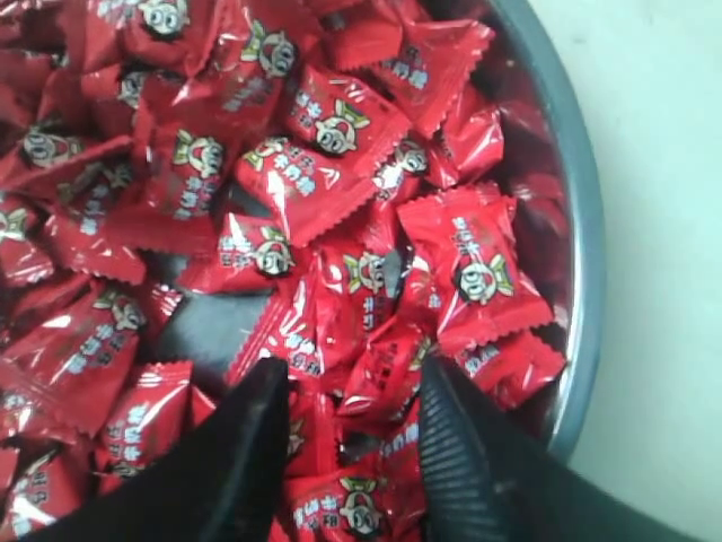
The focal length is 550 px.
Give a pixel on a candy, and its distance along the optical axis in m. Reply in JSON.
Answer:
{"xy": [384, 378], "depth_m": 0.146}

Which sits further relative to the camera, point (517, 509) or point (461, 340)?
point (461, 340)

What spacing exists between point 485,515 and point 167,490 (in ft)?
0.130

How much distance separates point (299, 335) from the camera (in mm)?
150

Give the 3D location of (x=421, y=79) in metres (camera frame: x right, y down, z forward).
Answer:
(0.016, -0.044, 0.144)

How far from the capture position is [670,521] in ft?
0.578

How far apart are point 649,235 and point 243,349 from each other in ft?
0.434

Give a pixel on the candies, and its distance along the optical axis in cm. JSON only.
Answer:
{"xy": [328, 136], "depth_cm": 15.0}

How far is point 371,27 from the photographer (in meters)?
0.140

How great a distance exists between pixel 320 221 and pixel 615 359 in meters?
0.105

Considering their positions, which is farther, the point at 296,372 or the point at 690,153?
the point at 690,153

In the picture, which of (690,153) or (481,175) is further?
(690,153)

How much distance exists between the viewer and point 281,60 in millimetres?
141

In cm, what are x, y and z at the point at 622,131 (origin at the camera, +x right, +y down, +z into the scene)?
(8.5, -3.8, 18.2)

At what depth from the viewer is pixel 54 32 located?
0.136 metres

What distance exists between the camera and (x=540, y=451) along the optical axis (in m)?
0.082

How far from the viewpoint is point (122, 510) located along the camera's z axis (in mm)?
64

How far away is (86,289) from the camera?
0.149 meters

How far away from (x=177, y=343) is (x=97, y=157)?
55mm
